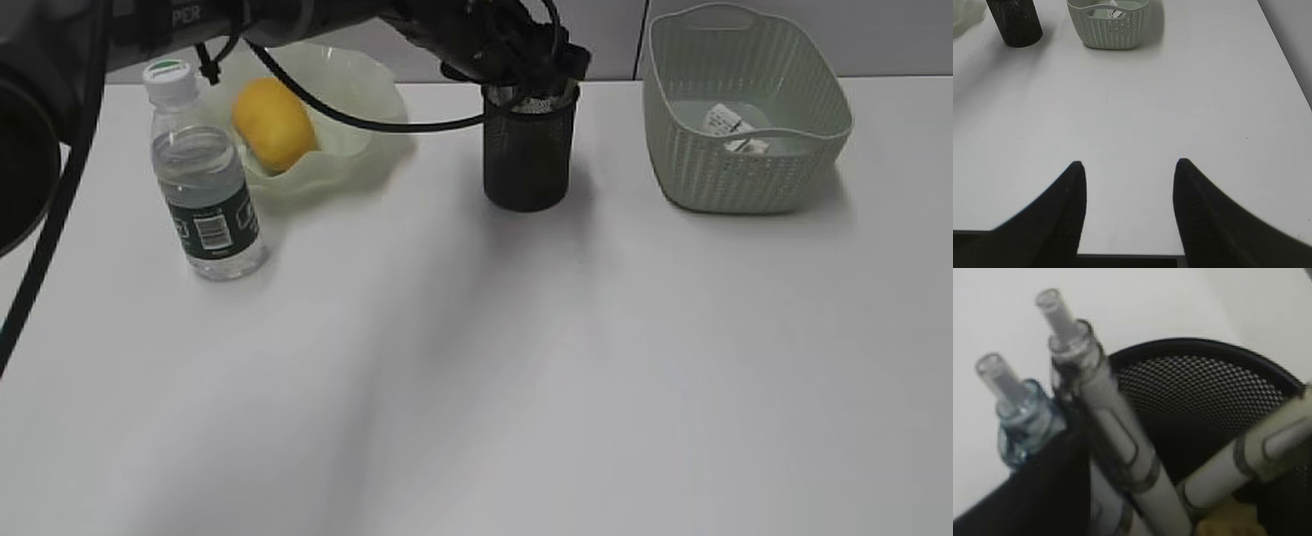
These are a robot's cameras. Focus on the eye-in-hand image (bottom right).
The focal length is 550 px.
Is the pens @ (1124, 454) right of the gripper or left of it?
left
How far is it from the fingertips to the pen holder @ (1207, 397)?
4.3 cm
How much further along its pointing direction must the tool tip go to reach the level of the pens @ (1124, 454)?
1.8 cm
